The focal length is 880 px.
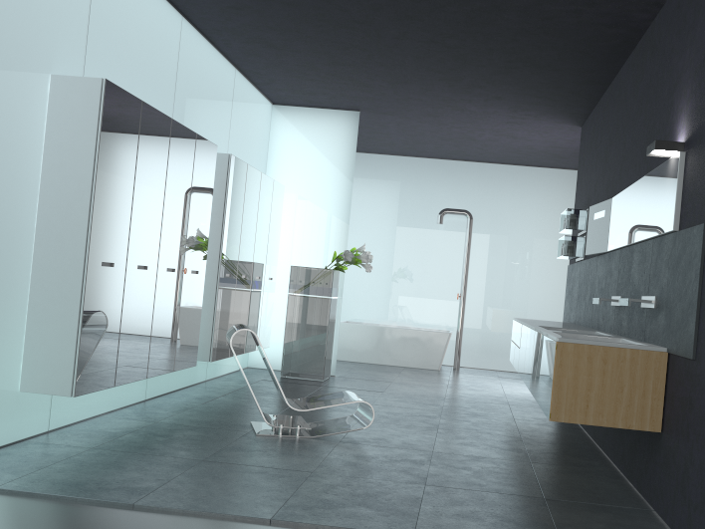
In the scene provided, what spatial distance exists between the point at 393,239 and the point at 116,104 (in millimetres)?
10173

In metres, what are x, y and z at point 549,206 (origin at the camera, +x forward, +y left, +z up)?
(15.94, -3.59, 1.05)

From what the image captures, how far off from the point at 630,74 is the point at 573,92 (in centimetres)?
186

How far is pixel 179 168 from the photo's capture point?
25.9 ft

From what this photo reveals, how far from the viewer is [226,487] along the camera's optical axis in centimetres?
543

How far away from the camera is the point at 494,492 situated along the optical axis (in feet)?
19.3

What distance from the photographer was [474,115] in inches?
475

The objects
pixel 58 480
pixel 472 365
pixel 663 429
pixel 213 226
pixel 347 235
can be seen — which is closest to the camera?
pixel 58 480

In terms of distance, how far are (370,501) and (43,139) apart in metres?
3.35

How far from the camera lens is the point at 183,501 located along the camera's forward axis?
5028mm

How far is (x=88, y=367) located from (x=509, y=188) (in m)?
11.0

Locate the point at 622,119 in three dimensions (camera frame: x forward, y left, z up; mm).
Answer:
(8585, -2662, 1433)

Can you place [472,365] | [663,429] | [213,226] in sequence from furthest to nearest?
[472,365] > [213,226] > [663,429]

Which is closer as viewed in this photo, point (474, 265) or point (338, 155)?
point (338, 155)

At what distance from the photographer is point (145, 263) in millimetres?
7290

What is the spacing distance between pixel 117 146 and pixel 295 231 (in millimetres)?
6166

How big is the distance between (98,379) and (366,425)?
2.24 m

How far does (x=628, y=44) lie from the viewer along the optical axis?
26.8 ft

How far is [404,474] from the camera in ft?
20.5

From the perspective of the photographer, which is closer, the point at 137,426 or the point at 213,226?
the point at 137,426

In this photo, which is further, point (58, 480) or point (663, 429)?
point (663, 429)

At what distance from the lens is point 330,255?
12.6m

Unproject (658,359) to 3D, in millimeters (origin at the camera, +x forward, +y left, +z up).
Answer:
(5712, -2018, -624)
